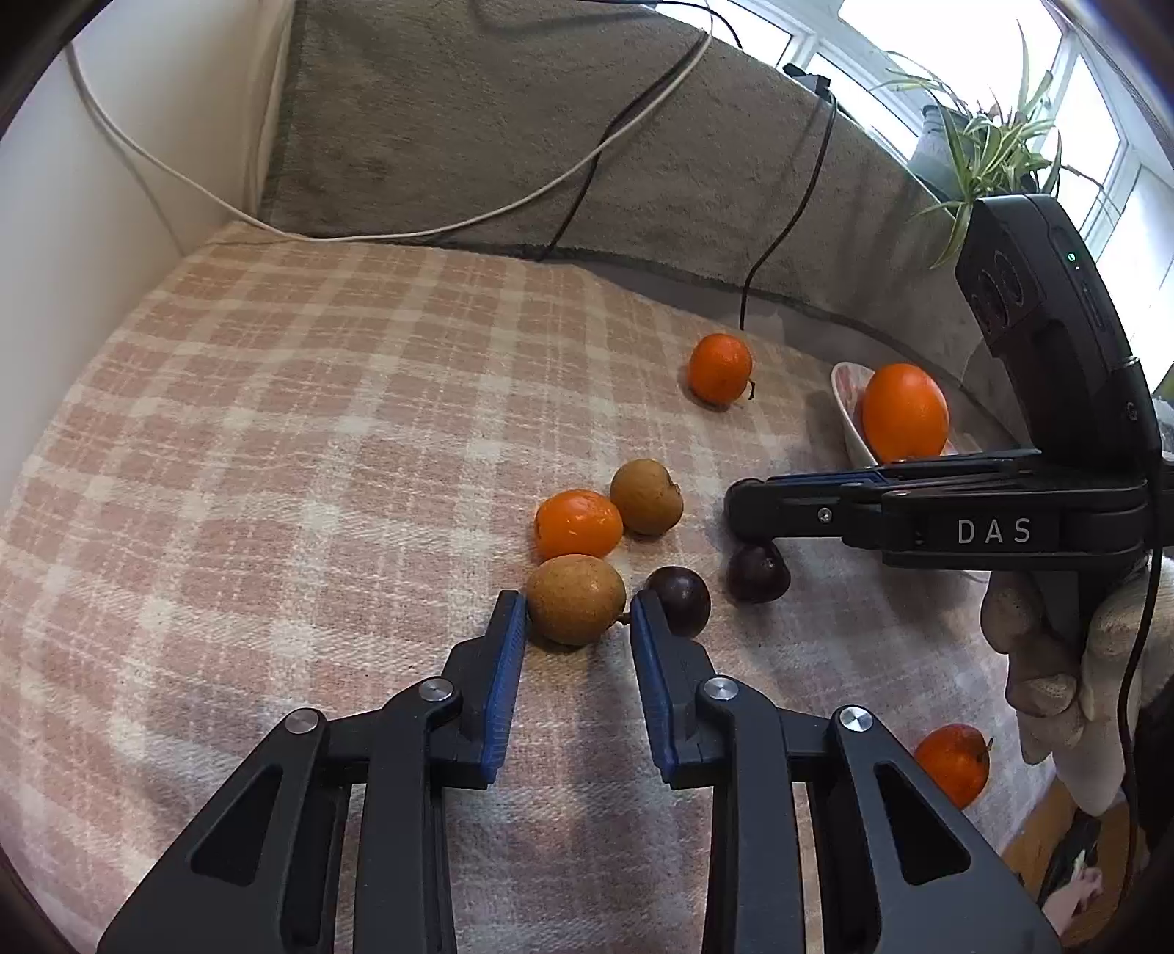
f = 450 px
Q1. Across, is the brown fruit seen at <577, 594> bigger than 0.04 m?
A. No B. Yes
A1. A.

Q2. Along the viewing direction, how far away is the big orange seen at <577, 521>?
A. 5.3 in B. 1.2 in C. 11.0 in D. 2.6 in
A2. A.

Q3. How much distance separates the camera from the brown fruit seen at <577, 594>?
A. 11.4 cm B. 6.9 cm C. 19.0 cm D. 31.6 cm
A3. A.

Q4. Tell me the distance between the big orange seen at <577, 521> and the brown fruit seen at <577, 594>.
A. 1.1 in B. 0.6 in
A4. A.

